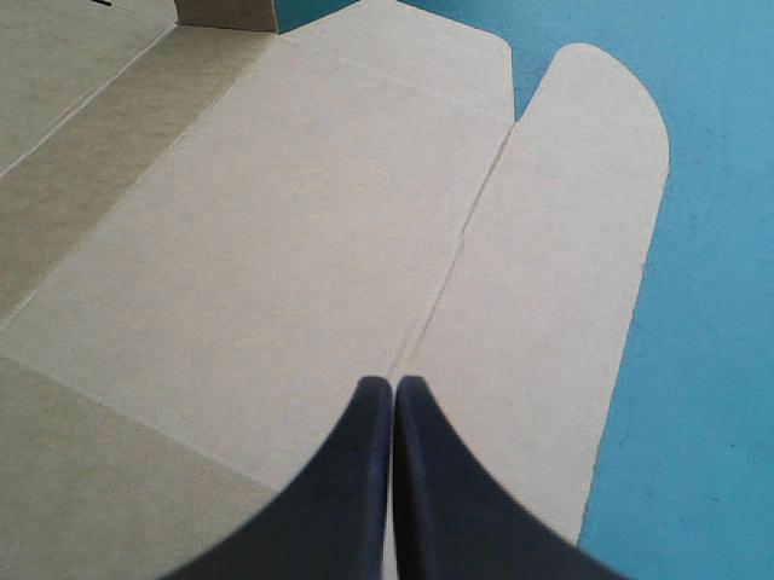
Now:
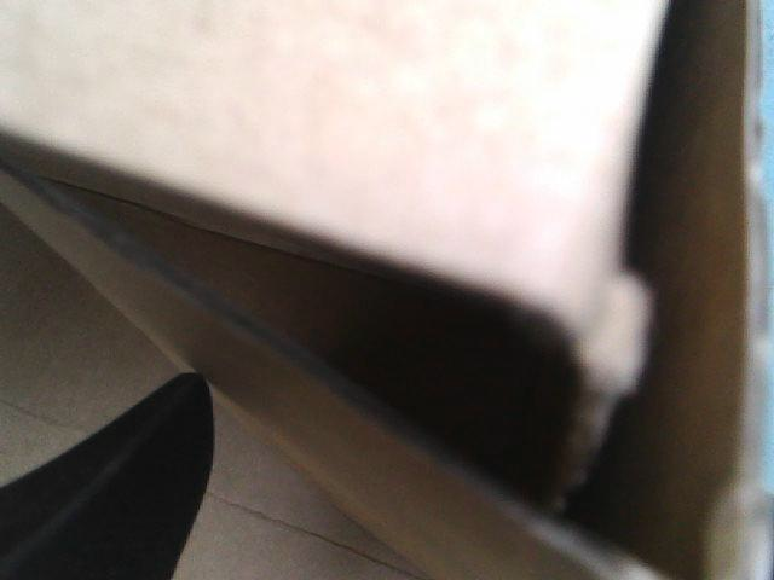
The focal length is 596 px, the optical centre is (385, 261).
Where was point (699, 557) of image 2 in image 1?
on the gripper
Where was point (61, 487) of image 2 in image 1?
on the gripper
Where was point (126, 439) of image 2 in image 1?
on the gripper
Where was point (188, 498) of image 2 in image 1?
on the gripper
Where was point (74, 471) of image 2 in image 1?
on the gripper
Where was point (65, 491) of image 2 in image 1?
on the gripper
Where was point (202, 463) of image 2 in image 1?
on the gripper
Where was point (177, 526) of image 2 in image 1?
on the gripper
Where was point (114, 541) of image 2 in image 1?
on the gripper
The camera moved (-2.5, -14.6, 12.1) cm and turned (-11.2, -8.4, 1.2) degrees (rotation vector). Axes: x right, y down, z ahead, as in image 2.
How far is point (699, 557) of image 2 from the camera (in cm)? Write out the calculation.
In image 1: it moves with the camera, so can't triangulate
Estimated depth ≈ 7.6 cm
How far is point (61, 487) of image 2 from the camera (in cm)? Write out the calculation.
In image 1: it moves with the camera, so can't triangulate
Estimated depth ≈ 7.7 cm
